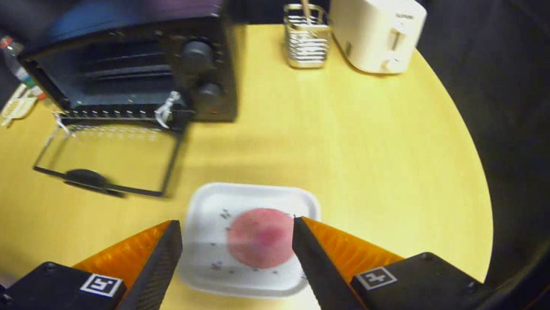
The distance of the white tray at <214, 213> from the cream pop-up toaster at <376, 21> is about 411mm.
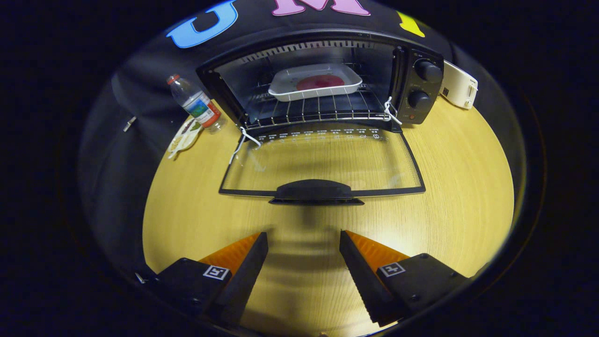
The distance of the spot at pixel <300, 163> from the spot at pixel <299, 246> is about 136mm.
